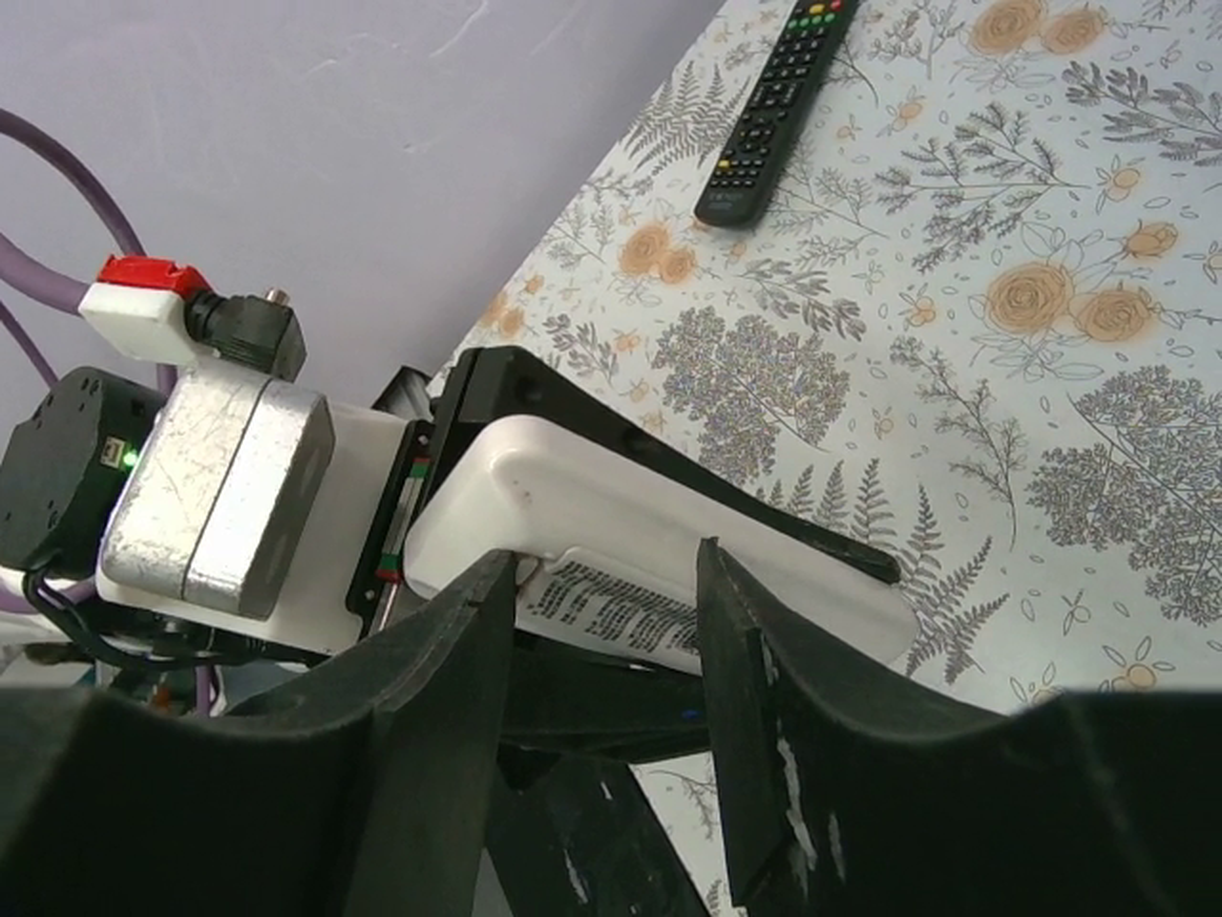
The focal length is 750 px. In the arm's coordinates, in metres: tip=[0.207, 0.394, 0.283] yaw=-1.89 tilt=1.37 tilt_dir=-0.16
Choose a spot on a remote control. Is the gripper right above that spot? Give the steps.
Remote control: pixel (745, 176)
Going straight down, the gripper lands at: (616, 568)
Offset right in the picture ≈ -0.070 m (as if seen from straight overhead; perspective puts the point's pixel right of the landing spot)
Offset up in the picture ≈ 0.339 m
Picture right, in the arm's axes = (cos(yaw), sin(yaw)) = (cos(-1.89), sin(-1.89)) = (-0.314, -0.949)
Picture up, in the arm's axes = (-sin(yaw), cos(yaw)) = (0.949, -0.314)
Move = offset right × picture right + offset up × picture up = -0.070 × (-0.314, -0.949) + 0.339 × (0.949, -0.314) = (0.344, -0.040) m
Target = tip + move = (0.207, 0.394) + (0.344, -0.040) = (0.551, 0.354) m
Length of the move = √(0.344² + (-0.040)²) = 0.346 m
Lined up (within 0.02 m)? 0.346 ≥ 0.02, so no
